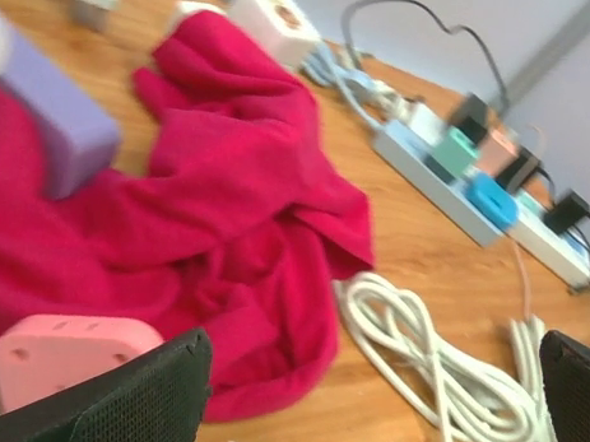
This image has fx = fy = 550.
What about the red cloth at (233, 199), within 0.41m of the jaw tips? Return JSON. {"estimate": true}
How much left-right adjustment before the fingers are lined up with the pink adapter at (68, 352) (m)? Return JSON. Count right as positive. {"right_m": -0.121}
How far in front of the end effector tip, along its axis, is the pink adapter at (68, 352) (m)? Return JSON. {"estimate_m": 0.029}
